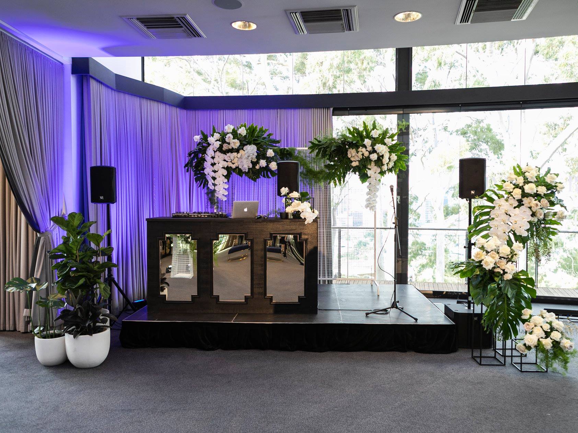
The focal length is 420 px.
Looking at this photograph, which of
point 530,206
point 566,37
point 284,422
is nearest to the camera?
point 284,422

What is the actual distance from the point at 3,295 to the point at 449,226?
6180 millimetres

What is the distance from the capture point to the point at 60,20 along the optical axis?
407 centimetres

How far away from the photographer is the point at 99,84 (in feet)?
18.2

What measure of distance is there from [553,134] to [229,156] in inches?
192

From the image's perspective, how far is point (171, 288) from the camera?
475 centimetres

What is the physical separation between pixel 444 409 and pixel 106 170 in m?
4.20

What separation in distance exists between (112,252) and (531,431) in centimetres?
499

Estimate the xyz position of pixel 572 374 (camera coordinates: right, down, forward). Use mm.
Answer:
(2529, 1407, 3684)

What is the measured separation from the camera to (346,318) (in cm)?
451

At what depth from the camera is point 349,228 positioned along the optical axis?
6.92 meters

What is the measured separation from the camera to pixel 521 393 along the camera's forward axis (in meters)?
3.30

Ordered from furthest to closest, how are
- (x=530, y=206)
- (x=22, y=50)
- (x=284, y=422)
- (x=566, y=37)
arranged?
(x=566, y=37)
(x=22, y=50)
(x=530, y=206)
(x=284, y=422)

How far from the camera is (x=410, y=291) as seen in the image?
19.2 ft

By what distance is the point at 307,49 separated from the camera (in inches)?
189

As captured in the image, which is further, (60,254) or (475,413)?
(60,254)

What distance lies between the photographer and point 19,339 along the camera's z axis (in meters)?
4.66

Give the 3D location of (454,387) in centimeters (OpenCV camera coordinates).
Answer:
(137, 141, 344)

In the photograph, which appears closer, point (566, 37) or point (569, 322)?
point (569, 322)

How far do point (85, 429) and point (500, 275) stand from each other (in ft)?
11.5

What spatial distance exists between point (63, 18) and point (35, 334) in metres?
2.96

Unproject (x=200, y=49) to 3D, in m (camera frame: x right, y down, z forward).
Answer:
(-1.02, -1.92, 4.89)

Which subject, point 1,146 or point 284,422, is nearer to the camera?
point 284,422
